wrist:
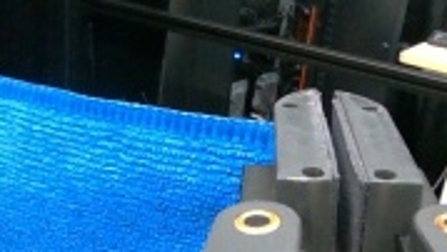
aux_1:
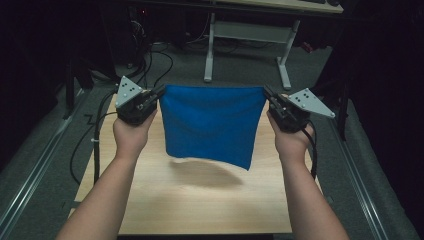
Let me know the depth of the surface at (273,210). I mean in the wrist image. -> About 0.08 m.
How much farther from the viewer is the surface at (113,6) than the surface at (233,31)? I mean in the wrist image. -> About 0.22 m.
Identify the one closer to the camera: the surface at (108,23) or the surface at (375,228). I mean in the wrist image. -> The surface at (375,228).
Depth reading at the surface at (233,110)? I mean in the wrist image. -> About 1.87 m.
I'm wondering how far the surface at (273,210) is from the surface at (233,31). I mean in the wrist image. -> About 1.19 m.
